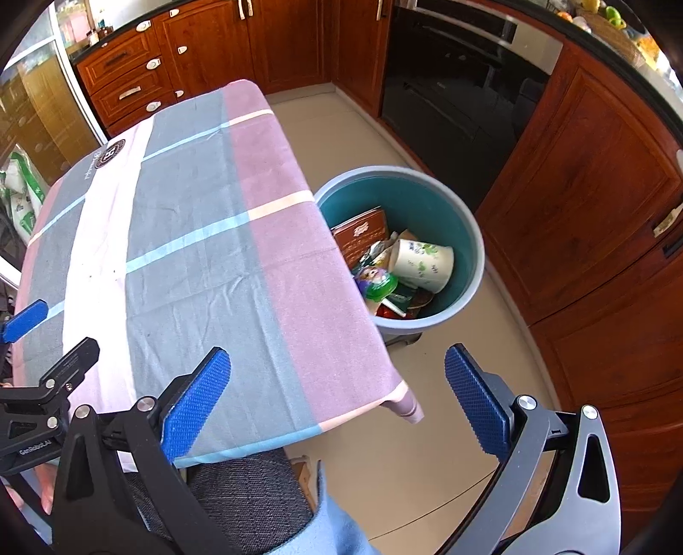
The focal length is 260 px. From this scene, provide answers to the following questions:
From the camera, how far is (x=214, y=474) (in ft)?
0.60

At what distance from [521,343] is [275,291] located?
2.653 feet

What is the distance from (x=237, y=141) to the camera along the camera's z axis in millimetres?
307

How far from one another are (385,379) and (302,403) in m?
0.06

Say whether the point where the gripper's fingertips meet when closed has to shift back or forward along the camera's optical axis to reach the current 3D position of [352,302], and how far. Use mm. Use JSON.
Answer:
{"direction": "forward", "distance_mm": 82}

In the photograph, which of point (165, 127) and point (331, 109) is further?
point (331, 109)

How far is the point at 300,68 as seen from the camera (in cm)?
103.3

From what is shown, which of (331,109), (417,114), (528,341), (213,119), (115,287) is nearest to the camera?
(115,287)

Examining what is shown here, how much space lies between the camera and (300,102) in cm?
119.7

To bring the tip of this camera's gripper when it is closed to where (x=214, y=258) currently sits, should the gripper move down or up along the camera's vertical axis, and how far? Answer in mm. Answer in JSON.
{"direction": "up", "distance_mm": 52}

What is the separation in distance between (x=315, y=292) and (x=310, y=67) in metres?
1.38

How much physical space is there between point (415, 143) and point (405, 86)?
0.21 m

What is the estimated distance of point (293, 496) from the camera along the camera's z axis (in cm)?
19.4

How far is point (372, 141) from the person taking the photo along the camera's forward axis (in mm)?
1046

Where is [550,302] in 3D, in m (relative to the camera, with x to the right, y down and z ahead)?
(0.540, 0.070, 0.500)

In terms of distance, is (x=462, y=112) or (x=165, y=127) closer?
(x=165, y=127)

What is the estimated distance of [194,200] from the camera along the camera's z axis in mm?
259

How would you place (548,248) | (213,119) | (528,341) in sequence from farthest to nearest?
(528,341), (548,248), (213,119)

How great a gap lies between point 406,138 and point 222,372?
994 mm

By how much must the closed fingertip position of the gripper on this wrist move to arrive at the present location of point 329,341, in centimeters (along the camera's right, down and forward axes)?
(-0.7, 1.5, 6.8)

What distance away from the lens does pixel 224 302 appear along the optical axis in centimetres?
20.8

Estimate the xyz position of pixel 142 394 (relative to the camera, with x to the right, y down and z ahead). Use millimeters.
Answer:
(-173, 106, 166)

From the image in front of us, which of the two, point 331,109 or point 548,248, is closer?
point 548,248

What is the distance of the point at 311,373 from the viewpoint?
186 millimetres

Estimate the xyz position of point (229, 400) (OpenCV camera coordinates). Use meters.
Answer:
(-0.084, 0.097, 0.173)

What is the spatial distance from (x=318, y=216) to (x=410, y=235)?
230 millimetres

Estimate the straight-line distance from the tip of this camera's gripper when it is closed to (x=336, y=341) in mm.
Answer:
70
